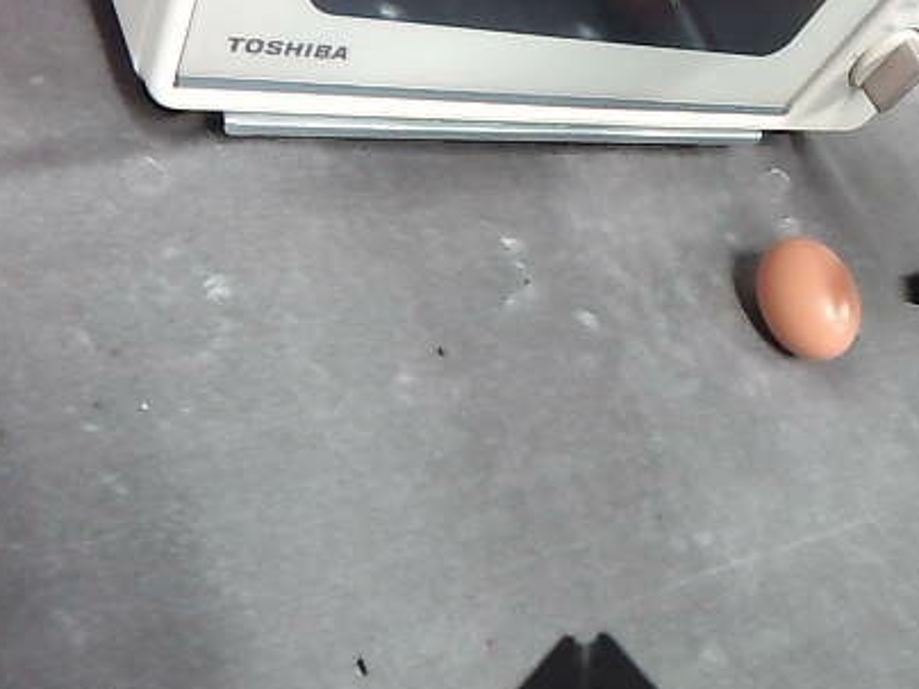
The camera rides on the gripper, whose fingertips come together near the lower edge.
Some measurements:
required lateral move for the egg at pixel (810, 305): right
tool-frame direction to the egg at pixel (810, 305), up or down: down
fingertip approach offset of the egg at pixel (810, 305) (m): 0.34
